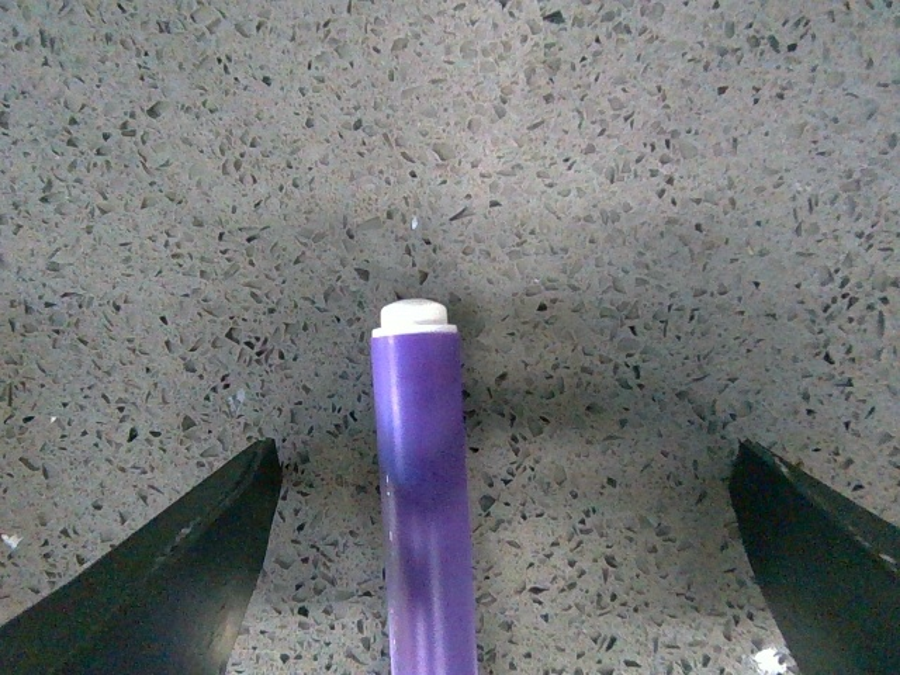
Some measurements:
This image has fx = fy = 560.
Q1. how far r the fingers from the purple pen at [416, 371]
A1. Straight-line range from the fingertips to the purple pen: 24 millimeters.

